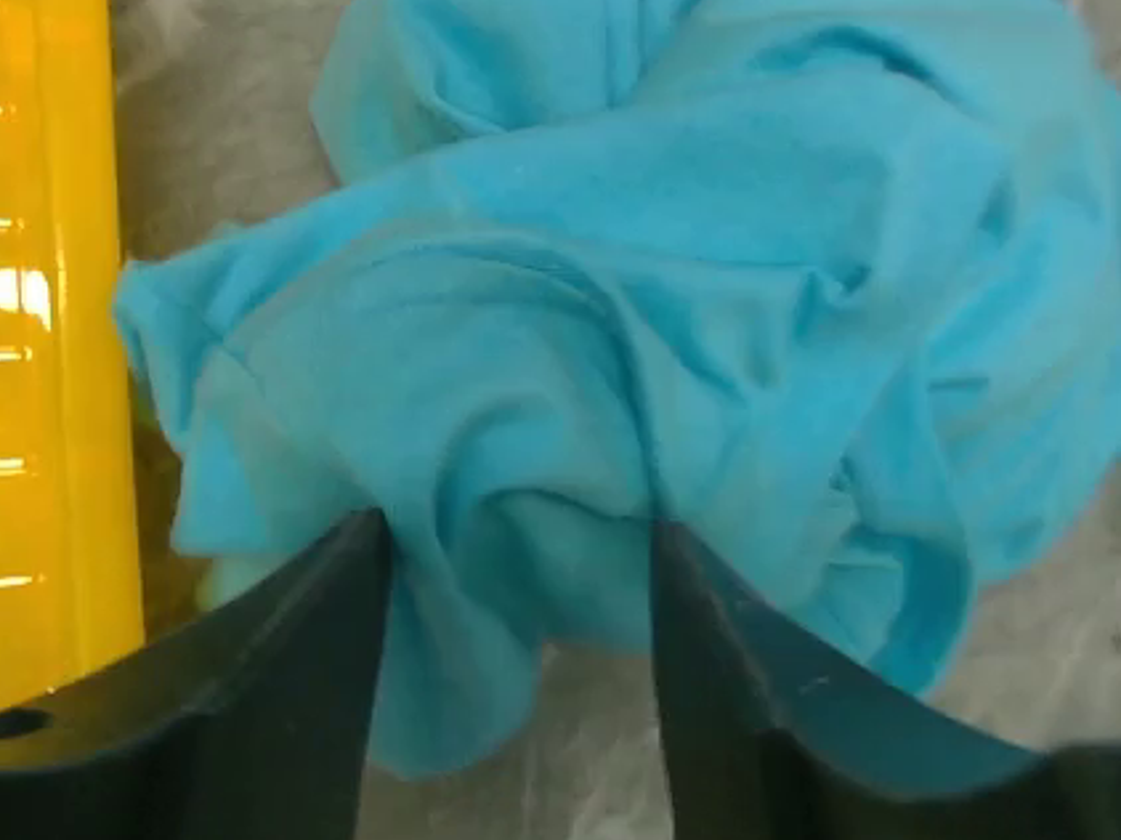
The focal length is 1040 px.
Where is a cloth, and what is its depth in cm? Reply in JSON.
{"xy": [771, 235], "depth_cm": 20.0}
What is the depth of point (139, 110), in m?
0.239
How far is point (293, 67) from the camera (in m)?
0.252
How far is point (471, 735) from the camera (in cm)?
18.2
